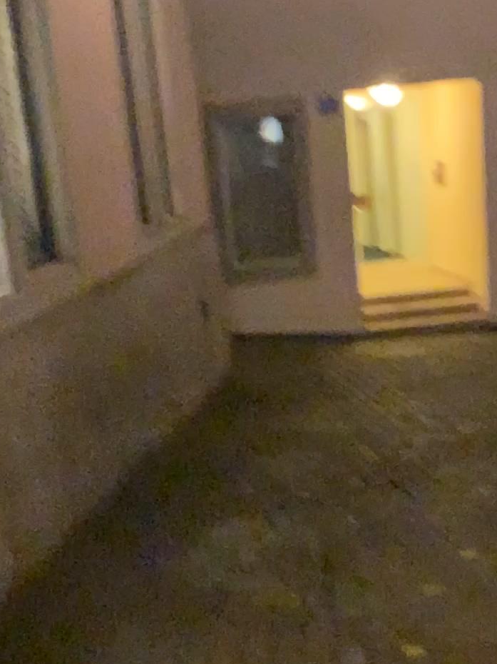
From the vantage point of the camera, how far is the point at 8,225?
16.4 feet

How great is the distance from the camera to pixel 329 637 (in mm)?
3770

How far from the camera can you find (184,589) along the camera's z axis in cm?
447

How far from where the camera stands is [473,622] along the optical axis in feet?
12.4

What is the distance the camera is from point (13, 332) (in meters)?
4.71

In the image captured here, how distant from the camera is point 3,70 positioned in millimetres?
5055
